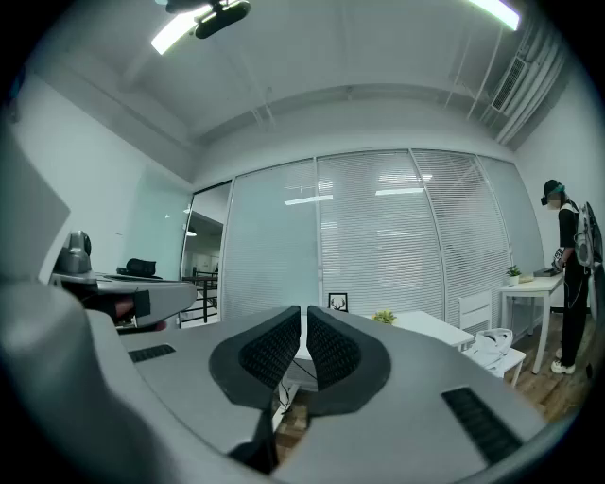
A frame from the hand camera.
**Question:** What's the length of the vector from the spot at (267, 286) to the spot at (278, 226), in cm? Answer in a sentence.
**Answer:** A straight line from the spot at (267, 286) to the spot at (278, 226) would be 61.2 cm long.

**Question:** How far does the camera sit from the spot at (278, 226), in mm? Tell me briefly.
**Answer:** The spot at (278, 226) sits 1441 mm from the camera.

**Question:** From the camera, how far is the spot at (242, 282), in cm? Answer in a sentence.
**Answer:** From the lens, the spot at (242, 282) is about 141.3 cm away.

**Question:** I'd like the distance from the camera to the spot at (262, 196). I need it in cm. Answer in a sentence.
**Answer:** The estimated depth of the spot at (262, 196) from the camera is 159.1 cm.

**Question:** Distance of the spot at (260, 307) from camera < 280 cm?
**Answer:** yep

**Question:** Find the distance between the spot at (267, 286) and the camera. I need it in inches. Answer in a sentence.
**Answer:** In this image, the depth of the spot at (267, 286) is roughly 52.3 in.

